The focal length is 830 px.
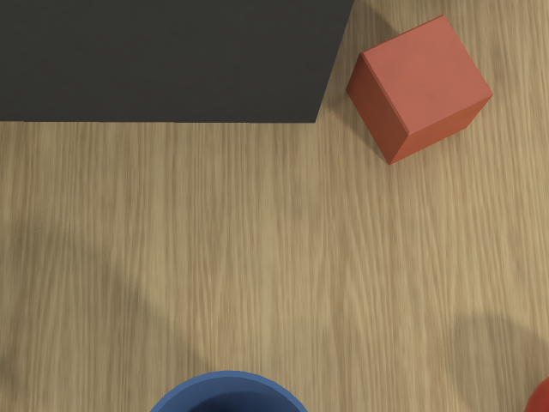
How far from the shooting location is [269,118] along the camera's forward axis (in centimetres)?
52.9

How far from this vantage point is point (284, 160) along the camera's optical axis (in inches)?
20.93

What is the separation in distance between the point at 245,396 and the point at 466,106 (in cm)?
21.0

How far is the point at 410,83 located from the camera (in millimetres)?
488

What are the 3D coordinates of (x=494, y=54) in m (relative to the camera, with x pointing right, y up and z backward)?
(0.147, 0.101, -0.562)

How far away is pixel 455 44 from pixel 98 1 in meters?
0.221

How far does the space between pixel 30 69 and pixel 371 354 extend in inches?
10.18

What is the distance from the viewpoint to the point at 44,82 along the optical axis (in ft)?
1.540

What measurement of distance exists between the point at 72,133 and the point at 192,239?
104 millimetres

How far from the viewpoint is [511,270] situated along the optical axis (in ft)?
1.715

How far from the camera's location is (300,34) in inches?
16.53

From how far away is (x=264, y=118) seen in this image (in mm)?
530

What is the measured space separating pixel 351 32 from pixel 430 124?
110 millimetres

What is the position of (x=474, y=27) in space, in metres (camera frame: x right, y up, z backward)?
(0.135, 0.121, -0.566)

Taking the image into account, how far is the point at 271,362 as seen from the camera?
0.497 metres

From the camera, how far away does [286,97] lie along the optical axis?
19.58 inches

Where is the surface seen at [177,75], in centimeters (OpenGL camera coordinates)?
(-5.5, 7.3, -46.3)
